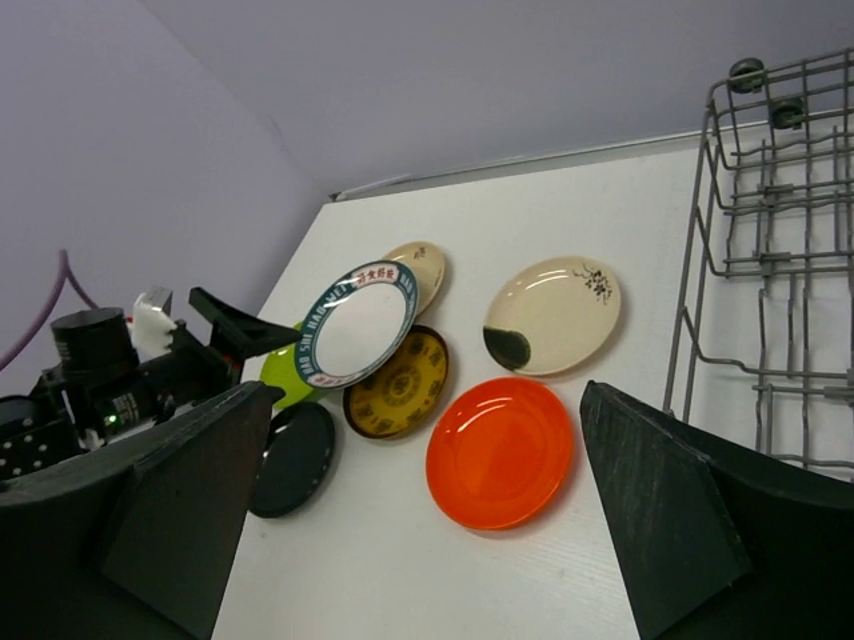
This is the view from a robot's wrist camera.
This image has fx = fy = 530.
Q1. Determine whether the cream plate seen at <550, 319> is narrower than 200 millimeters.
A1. yes

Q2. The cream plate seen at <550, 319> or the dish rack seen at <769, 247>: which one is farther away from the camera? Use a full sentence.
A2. Between the cream plate seen at <550, 319> and the dish rack seen at <769, 247>, the object deeper in the scene is the cream plate.

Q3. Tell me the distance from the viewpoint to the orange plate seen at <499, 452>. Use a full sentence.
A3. The z-distance from the camera to the orange plate seen at <499, 452> is 50.1 centimeters.

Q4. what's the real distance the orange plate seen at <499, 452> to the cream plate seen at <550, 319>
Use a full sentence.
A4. The distance separating the orange plate seen at <499, 452> and the cream plate seen at <550, 319> is roughly 15.4 centimeters.

